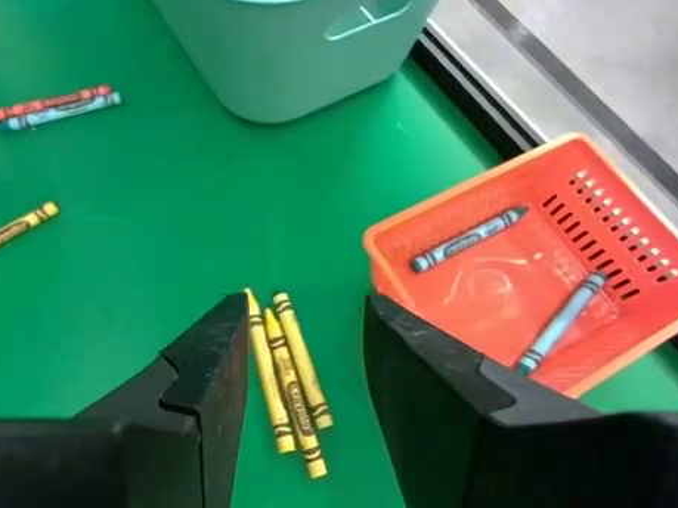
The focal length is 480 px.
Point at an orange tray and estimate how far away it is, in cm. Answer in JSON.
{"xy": [491, 294], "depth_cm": 28.7}
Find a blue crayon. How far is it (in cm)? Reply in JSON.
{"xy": [590, 287], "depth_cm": 28.1}
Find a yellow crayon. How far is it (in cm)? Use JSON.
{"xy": [45, 213], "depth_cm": 30.3}
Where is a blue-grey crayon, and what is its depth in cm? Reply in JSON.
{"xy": [482, 232], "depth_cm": 29.8}
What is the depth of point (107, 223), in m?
0.306
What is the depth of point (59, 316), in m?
0.279
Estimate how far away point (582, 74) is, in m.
1.515
